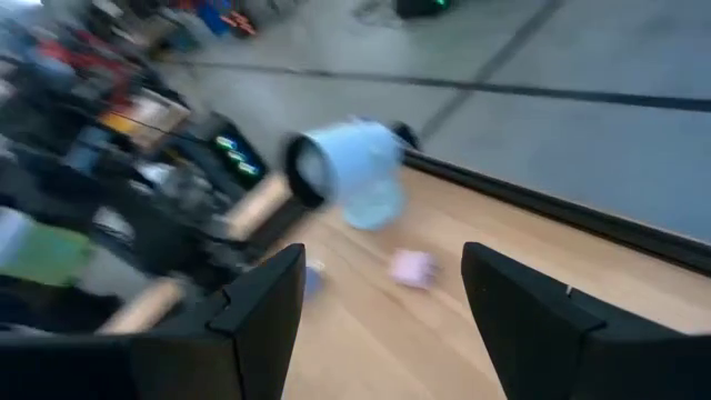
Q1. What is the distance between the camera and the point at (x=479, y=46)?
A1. 252.7 cm.

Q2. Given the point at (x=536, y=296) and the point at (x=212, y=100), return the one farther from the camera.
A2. The point at (x=212, y=100).

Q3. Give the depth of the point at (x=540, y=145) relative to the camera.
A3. 164.6 cm.

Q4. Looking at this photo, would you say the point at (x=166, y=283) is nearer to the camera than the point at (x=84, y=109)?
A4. No.

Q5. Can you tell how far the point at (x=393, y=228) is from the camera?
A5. 54.0 cm.

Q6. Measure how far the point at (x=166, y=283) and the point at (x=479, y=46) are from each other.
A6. 253.1 cm.

